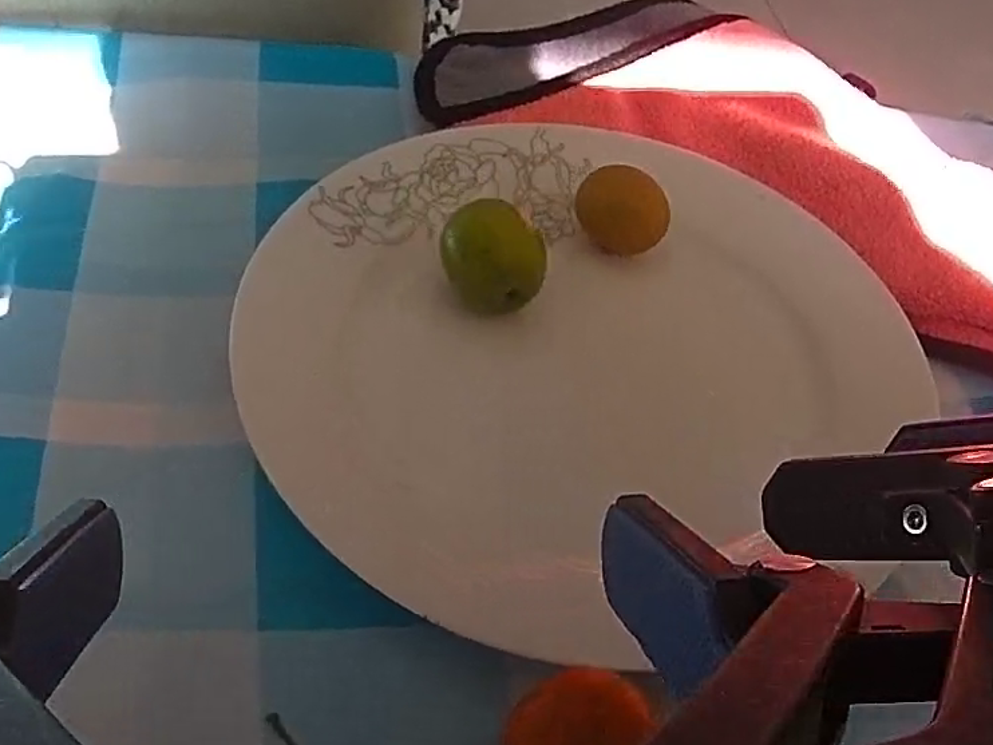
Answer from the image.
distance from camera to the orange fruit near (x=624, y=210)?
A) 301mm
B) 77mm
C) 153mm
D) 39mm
A
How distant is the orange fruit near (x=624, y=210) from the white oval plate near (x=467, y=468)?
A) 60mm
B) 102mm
B
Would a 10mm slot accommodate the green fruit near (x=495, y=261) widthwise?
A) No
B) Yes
A
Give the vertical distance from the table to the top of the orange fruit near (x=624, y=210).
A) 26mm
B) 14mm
A
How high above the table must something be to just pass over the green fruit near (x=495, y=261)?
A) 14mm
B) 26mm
B
